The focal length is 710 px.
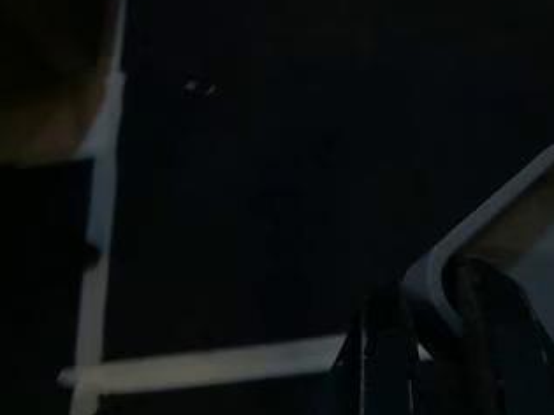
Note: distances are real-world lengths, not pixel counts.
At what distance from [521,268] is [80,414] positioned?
2.463 feet

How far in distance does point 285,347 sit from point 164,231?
0.21 metres

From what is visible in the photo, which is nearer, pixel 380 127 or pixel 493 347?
pixel 493 347

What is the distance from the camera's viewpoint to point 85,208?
0.91m

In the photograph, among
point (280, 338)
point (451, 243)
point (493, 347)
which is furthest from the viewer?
point (280, 338)

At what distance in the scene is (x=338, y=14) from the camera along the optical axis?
3.031 feet

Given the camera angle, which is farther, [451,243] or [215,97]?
[215,97]

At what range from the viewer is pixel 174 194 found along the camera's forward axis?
88.3cm

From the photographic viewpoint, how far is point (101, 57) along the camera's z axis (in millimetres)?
1001

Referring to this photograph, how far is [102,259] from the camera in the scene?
2.860ft

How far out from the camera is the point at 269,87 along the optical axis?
2.979 feet

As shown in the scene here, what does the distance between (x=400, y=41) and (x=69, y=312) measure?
50.6 centimetres

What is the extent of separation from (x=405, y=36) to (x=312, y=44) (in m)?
0.12

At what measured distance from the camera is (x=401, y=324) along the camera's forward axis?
0.09 metres

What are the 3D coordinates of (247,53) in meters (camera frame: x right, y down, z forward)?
(-0.037, -0.199, 0.938)

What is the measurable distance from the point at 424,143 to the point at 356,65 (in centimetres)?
14.2

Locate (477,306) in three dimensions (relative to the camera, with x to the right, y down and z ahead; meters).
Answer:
(0.026, 0.013, 0.089)

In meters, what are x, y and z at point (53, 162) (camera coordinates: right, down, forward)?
(-0.277, -0.057, 0.949)

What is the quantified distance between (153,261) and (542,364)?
0.80 metres

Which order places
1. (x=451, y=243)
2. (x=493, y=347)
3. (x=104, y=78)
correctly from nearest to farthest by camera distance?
(x=493, y=347) < (x=451, y=243) < (x=104, y=78)

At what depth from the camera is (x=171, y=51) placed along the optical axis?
974 millimetres

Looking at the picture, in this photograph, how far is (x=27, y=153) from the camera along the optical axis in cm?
96.6

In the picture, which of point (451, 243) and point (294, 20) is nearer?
point (451, 243)
